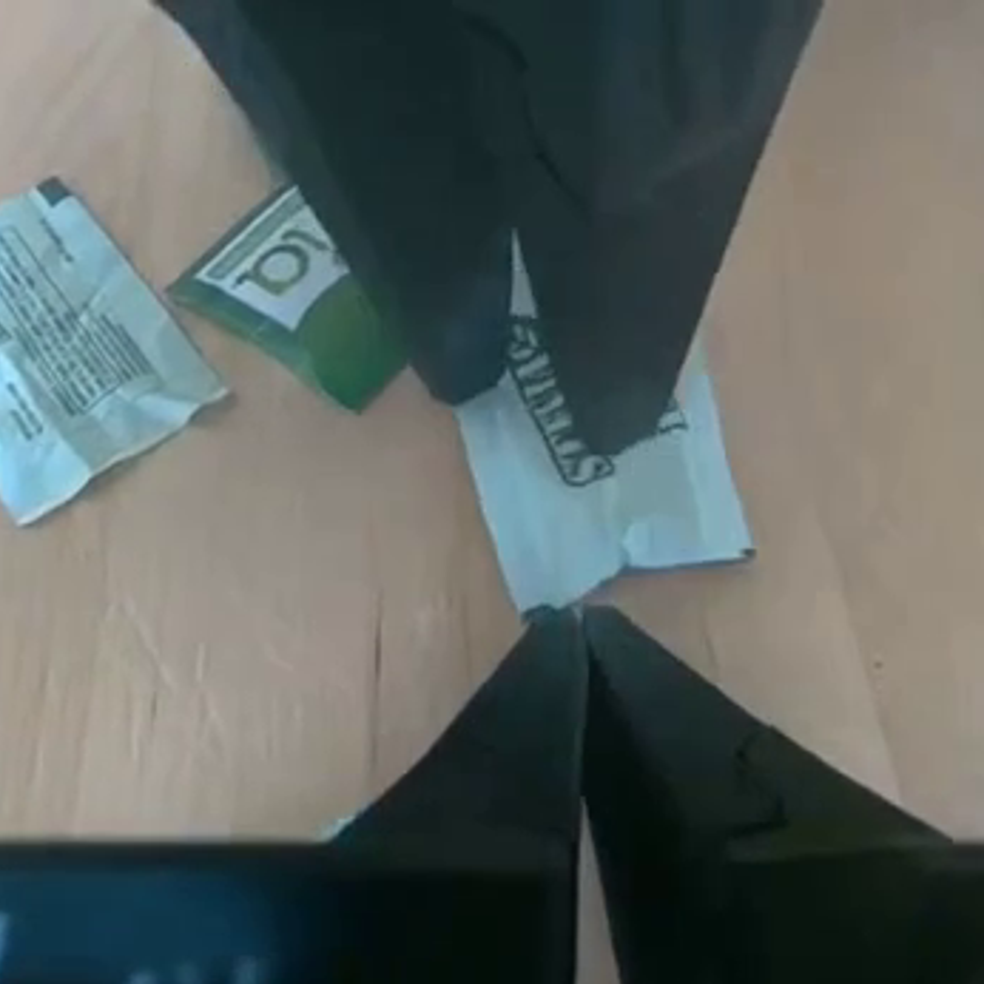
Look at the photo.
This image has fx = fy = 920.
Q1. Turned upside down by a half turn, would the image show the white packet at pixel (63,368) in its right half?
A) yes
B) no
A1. A

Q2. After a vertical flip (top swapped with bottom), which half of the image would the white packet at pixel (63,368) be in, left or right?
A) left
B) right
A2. A

